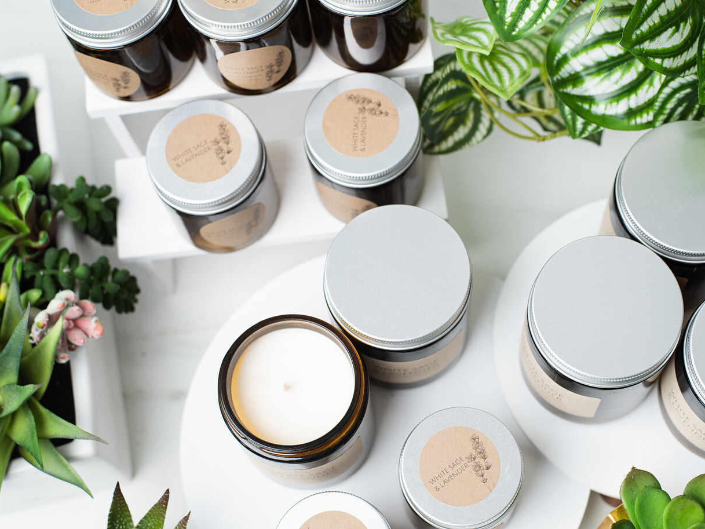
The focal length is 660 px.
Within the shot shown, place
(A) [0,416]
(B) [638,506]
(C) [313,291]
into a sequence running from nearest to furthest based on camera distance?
(B) [638,506] < (A) [0,416] < (C) [313,291]

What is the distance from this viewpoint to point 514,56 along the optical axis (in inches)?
19.8

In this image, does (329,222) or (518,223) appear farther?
(518,223)

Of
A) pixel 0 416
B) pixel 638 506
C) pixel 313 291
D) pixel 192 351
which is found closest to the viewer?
pixel 638 506

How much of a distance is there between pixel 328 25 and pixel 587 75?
0.61 feet

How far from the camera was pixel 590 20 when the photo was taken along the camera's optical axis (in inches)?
17.5

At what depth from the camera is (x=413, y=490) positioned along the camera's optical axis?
42cm

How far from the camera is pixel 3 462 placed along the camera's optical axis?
497mm

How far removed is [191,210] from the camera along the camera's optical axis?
1.63 ft

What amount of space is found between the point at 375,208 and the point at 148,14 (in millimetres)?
202

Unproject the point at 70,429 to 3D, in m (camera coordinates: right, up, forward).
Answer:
(-0.21, -0.12, 0.48)

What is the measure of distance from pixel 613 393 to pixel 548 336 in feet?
0.18

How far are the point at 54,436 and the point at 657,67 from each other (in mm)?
486

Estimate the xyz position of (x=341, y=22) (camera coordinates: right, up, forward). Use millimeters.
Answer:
(-7, 164, 448)

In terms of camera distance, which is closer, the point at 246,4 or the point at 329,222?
the point at 246,4

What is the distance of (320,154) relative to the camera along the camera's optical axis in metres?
0.48

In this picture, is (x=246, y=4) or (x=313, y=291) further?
(x=313, y=291)

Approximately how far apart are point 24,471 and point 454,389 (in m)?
0.34

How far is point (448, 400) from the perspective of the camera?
51 centimetres

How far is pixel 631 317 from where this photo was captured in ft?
1.37

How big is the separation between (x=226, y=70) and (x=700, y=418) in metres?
0.40

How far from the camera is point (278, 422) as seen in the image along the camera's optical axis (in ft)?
1.48

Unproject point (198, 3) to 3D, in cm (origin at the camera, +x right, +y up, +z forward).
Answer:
(-10, 17, 44)
